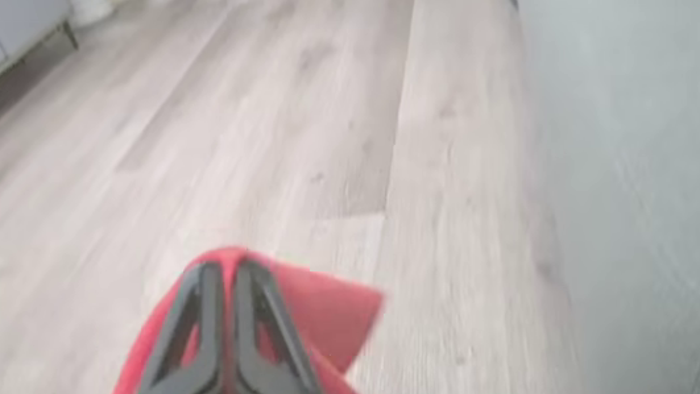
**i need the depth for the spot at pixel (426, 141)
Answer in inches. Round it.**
52

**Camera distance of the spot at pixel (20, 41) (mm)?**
2328

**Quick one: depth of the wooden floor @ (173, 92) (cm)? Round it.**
192

